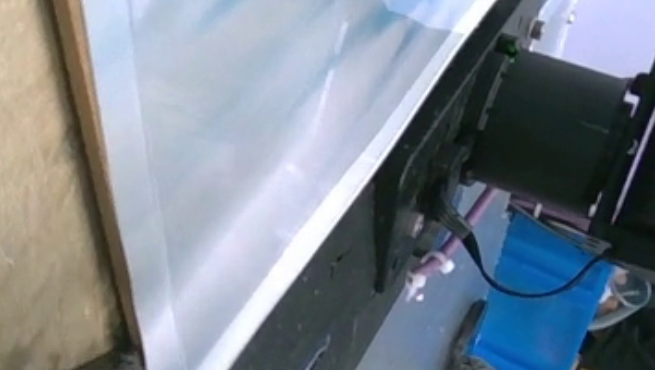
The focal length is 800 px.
Query: closer to camera: the surface at x=642, y=245 or the surface at x=148, y=21?
Result: The nearer to the camera, of the surface at x=642, y=245 and the surface at x=148, y=21, is the surface at x=148, y=21.
Query: closer to camera: the surface at x=409, y=363 or the surface at x=474, y=12?
Result: The nearer to the camera, of the surface at x=409, y=363 and the surface at x=474, y=12, is the surface at x=474, y=12.
Query: closer to camera: the surface at x=160, y=150 or the surface at x=570, y=132?
Result: The nearer to the camera, of the surface at x=160, y=150 and the surface at x=570, y=132, is the surface at x=160, y=150.
Query: What's the depth to the surface at x=628, y=98 in millimeters?
Result: Looking through the camera, the surface at x=628, y=98 is about 336 millimeters away.
